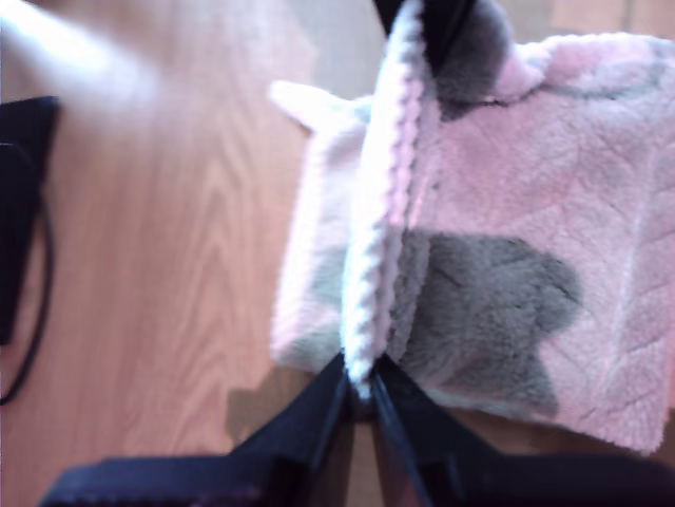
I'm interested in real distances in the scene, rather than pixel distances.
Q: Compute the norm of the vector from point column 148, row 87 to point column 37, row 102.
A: Roughly 4.2 inches
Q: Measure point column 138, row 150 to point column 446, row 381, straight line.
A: Roughly 9.8 inches
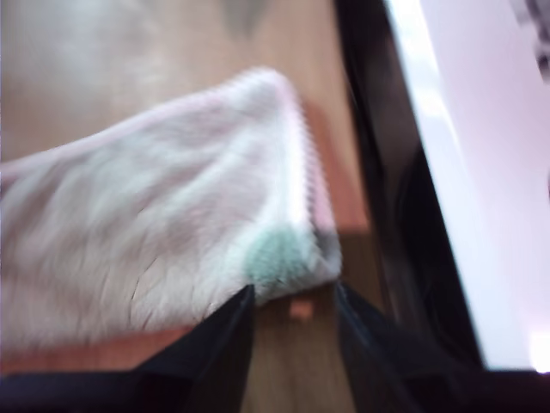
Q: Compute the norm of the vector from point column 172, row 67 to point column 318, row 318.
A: Roughly 8.1 inches
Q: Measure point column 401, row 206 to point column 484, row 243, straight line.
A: Roughly 1.6 inches
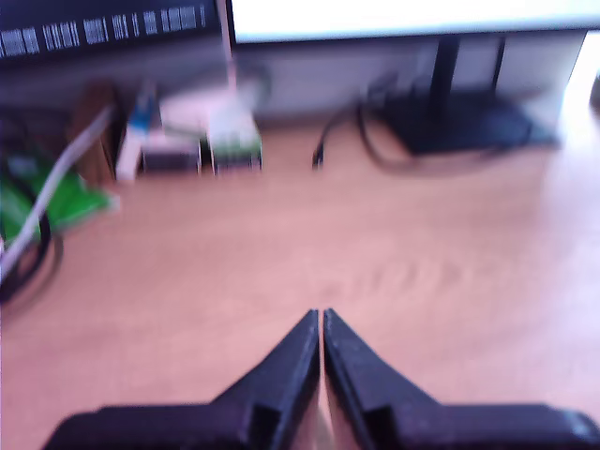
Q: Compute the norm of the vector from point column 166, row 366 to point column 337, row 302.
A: Roughly 4.4 inches
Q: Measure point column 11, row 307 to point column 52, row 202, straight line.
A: Roughly 4.3 inches
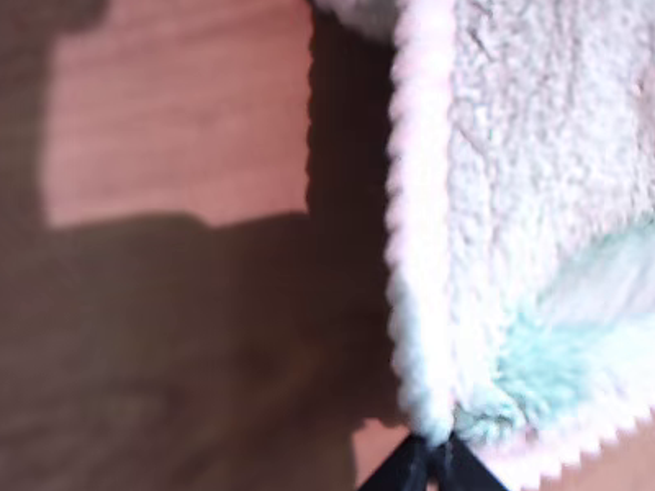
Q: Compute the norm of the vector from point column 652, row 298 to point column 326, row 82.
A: Roughly 3.6 inches
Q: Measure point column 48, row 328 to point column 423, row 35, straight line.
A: Roughly 3.3 inches
